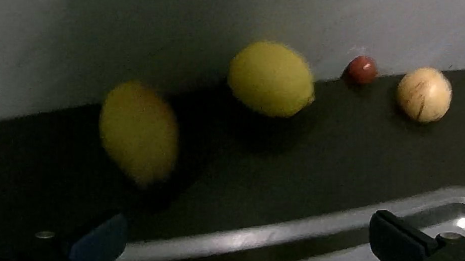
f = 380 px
Using the camera axes x right, y down, z forward, what are the x, y, z coordinates of the yellow lemon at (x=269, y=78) in cm?
=> (1.6, -2.8, 24.8)
